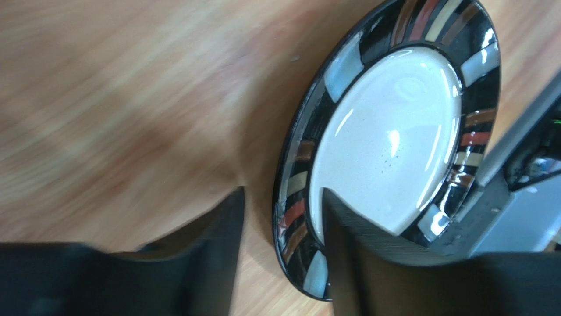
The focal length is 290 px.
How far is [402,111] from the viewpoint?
19.9 cm

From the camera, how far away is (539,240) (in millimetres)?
665

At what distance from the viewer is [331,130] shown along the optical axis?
0.561ft

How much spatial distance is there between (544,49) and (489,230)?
0.262 meters

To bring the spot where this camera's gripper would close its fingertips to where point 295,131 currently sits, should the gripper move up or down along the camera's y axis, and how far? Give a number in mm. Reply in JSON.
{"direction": "up", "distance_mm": 33}

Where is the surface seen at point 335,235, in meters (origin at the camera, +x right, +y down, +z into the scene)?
(0.020, 0.029, 0.109)

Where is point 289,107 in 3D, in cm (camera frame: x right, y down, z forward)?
(0.3, -3.0, 16.2)

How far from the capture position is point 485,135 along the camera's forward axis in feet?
0.780

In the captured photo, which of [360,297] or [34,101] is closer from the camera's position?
[360,297]

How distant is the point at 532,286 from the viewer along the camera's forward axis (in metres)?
0.030

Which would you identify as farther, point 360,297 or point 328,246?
point 328,246

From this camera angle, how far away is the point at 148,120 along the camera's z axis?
0.124 m

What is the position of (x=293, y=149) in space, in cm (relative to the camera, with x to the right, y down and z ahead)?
(0.5, -0.6, 14.8)

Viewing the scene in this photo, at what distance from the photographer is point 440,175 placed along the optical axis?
0.248 metres

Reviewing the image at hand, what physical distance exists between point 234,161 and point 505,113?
33.6cm

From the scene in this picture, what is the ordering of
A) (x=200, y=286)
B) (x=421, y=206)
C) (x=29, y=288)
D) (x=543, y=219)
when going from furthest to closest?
(x=543, y=219) → (x=421, y=206) → (x=200, y=286) → (x=29, y=288)

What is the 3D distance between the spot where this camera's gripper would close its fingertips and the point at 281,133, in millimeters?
38

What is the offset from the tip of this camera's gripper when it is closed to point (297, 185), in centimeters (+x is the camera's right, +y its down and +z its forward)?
(0.8, -0.5, 1.3)

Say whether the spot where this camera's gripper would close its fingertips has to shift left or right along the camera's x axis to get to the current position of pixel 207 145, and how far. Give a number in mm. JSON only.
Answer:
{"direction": "left", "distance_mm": 38}

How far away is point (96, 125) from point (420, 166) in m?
0.224

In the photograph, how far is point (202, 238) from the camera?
8.1 cm

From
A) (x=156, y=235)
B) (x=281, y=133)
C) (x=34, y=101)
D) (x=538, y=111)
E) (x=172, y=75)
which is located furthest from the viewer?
(x=538, y=111)

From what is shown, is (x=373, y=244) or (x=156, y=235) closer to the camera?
(x=373, y=244)

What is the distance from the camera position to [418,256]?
0.066 m

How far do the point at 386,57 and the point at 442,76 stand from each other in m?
0.063

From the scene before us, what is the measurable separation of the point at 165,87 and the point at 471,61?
0.667 ft

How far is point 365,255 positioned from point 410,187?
18.8 cm
